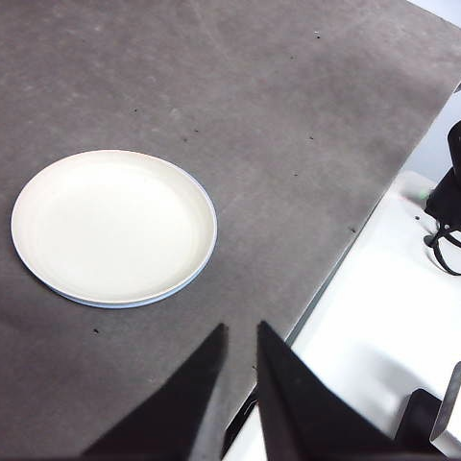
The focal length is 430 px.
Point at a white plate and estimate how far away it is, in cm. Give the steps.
Location: (115, 226)
Opposite edges: (12, 229), (216, 229)
Span in the image = 216 - 12 = 204 px
Physical span ~ 20.9 cm
Distance from the camera = focal length * physical span / span in the image = 430 * 20.9 / 204 = 44.1 cm
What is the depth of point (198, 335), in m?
0.436
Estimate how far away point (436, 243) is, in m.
0.547
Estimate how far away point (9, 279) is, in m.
0.433
